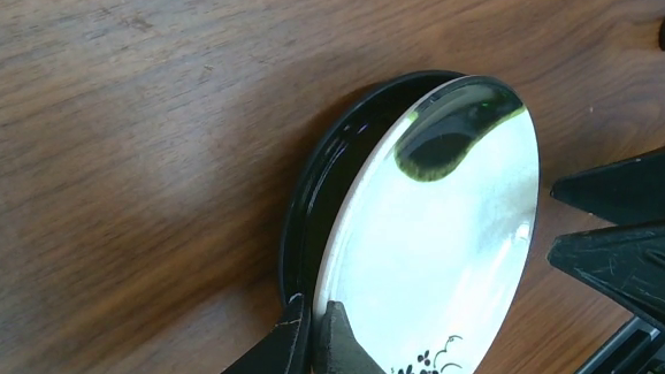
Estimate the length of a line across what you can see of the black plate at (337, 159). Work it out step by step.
Actual size ≈ 9.7 cm
Edges: (278, 275), (415, 72)
Apparent size = sqrt((415 - 278)^2 + (275 - 72)^2) = 245 px
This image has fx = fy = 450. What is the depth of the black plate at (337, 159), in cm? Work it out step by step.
Depth = focal length * actual size / apparent size = 450 * 9.7 / 245 = 17.8 cm
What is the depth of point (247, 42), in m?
0.16
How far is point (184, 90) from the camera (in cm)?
15.2
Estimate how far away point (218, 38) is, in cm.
15.3
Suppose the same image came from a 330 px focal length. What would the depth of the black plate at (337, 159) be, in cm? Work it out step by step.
Depth = focal length * actual size / apparent size = 330 * 9.7 / 245 = 13.1 cm
